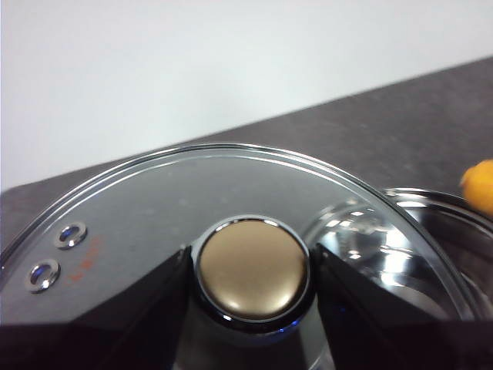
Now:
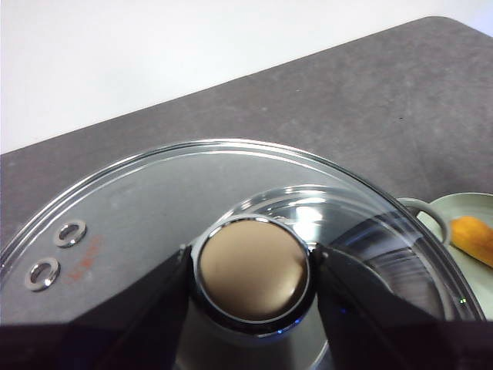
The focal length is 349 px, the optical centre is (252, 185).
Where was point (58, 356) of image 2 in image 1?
on the gripper
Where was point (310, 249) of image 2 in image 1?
moved
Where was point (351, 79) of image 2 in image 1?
[457, 101]
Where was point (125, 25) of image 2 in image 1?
[248, 50]
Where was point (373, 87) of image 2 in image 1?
[481, 109]
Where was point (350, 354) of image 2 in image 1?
on the gripper
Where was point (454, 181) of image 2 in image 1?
out of view
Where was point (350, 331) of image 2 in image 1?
on the gripper
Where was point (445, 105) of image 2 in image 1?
out of view
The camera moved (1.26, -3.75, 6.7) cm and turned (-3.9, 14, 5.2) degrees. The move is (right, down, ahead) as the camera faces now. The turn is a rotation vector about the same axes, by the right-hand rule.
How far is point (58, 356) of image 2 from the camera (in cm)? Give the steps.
In image 1: it moves with the camera, so can't triangulate
Estimated depth ≈ 5.2 cm
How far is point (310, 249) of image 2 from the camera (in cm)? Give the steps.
In image 1: it moved, so can't triangulate
Estimated depth ≈ 12.5 cm
